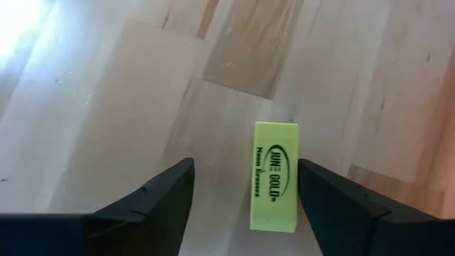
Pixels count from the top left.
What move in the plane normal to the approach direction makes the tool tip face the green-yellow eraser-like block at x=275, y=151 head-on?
right by 11 millimeters; up by 11 millimeters
